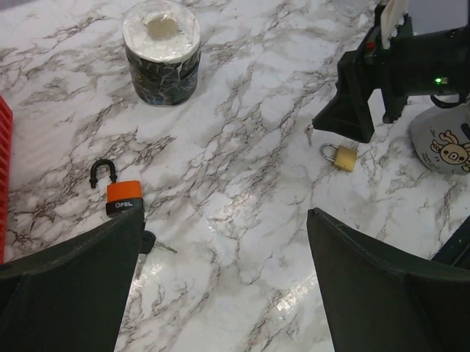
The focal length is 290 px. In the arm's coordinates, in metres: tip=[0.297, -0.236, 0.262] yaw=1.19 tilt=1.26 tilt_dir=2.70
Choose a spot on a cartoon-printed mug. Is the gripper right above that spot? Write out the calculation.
Cartoon-printed mug: pixel (440, 139)
Where the gripper would land: (201, 263)
Gap right in the image ≈ 0.353 m
Gap up in the image ≈ 0.180 m
Image right, in the arm's axes = (cos(yaw), sin(yaw)) = (cos(1.19), sin(1.19)) = (0.372, 0.928)
Image up, in the arm's axes = (-sin(yaw), cos(yaw)) = (-0.928, 0.372)
Move = gap right · image right + gap up · image up = 0.353 · (0.372, 0.928) + 0.180 · (-0.928, 0.372) = (-0.036, 0.395) m
Goal = tip + move = (0.297, -0.236) + (-0.036, 0.395) = (0.261, 0.159) m
Distance to move = √((-0.036)² + 0.395²) = 0.397 m
Lined up (within 0.02 m)? 0.397 ≥ 0.02, so no
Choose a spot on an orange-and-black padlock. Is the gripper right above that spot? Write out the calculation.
Orange-and-black padlock: pixel (121, 196)
Where the gripper would land: (201, 263)
Gap right in the image ≈ -0.105 m
Gap up in the image ≈ 0.080 m
Image right, in the arm's axes = (cos(yaw), sin(yaw)) = (cos(1.19), sin(1.19)) = (0.372, 0.928)
Image up, in the arm's axes = (-sin(yaw), cos(yaw)) = (-0.928, 0.372)
Move = gap right · image right + gap up · image up = -0.105 · (0.372, 0.928) + 0.080 · (-0.928, 0.372) = (-0.113, -0.068) m
Goal = tip + move = (0.297, -0.236) + (-0.113, -0.068) = (0.184, -0.304) m
Distance to move = √((-0.113)² + (-0.068)²) = 0.132 m
Lined up (within 0.02 m)? 0.132 ≥ 0.02, so no
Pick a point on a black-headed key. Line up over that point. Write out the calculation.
Black-headed key: pixel (153, 245)
Where the gripper would land: (201, 263)
Gap right in the image ≈ -0.061 m
Gap up in the image ≈ 0.022 m
Image right, in the arm's axes = (cos(yaw), sin(yaw)) = (cos(1.19), sin(1.19)) = (0.372, 0.928)
Image up, in the arm's axes = (-sin(yaw), cos(yaw)) = (-0.928, 0.372)
Move = gap right · image right + gap up · image up = -0.061 · (0.372, 0.928) + 0.022 · (-0.928, 0.372) = (-0.043, -0.048) m
Goal = tip + move = (0.297, -0.236) + (-0.043, -0.048) = (0.254, -0.284) m
Distance to move = √((-0.043)² + (-0.048)²) = 0.064 m
Lined up already (within 0.02 m)? 0.064 ≥ 0.02, so no
